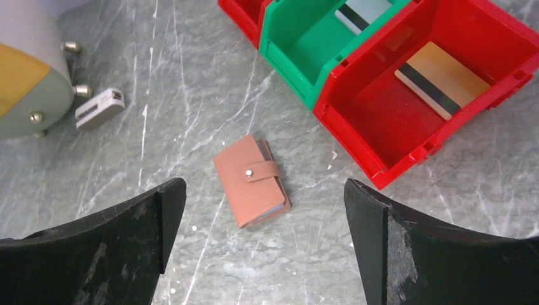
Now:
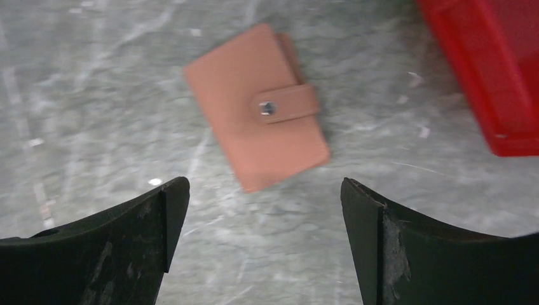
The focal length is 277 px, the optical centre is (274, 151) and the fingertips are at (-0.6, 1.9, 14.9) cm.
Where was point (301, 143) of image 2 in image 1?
[268, 193]
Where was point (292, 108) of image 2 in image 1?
[262, 173]
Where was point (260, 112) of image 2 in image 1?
[245, 176]
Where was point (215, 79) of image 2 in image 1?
[226, 161]
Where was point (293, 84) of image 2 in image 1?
[263, 160]
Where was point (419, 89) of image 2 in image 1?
[337, 160]
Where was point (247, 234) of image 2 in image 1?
[243, 267]
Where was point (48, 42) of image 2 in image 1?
[160, 154]
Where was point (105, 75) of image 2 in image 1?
[180, 167]
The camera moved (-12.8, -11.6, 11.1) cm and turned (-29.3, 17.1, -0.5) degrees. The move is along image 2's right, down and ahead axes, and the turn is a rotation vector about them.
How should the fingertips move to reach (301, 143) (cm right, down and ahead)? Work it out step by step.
Same point in image 1: (268, 193)
Lens distortion: small
Corrected for the turn = (268, 193) rotated by (29.3, -17.1, 0.5) degrees = (177, 43)
Disparity in x = 177 − 301 = -124 px
Pixels from centre = 177 − 274 = -97 px
Depth = (focal length × move right − pixels from centre × move ahead) / disparity = (277 × (-12.8) − (-97) × 11.1) / (-124) = (-3545.6 − (-1076.7)) / (-124) = -2468.9 / (-124) = 19.9 cm
Right of the camera = (x − centre x) × depth / focal length = (301 − 274) × 19.9 / 277 = 1.9 cm
Down from the camera = (y − centre y) × depth / focal length = (143 − 151) × 19.9 / 277 = -0.6 cm
From the fingertips = (right, down, depth) − fingertips = (1.9, -0.6, 19.9) − (-0.6, 1.9, 14.9) = (2.5, -2.5, 5.0) cm
Between the fingers? no
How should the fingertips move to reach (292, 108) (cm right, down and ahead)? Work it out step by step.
Same point in image 1: (262, 173)
Lens distortion: small
Corrected for the turn = (262, 173) rotated by (29.3, -17.1, 0.5) degrees = (168, 18)
Disparity in x = 168 − 292 = -124 px
Pixels from centre = 168 − 274 = -106 px
Depth = (focal length × move right − pixels from centre × move ahead) / disparity = (277 × (-12.8) − (-106) × 11.1) / (-124) = (-3545.6 − (-1176.6)) / (-124) = -2369 / (-124) = 19.1 cm
Right of the camera = (x − centre x) × depth / focal length = (292 − 274) × 19.1 / 277 = 1.2 cm
Down from the camera = (y − centre y) × depth / focal length = (108 − 151) × 19.1 / 277 = -3.0 cm
From the fingertips = (right, down, depth) − fingertips = (1.2, -3.0, 19.1) − (-0.6, 1.9, 14.9) = (1.8, -4.9, 4.2) cm
Between the fingers? no
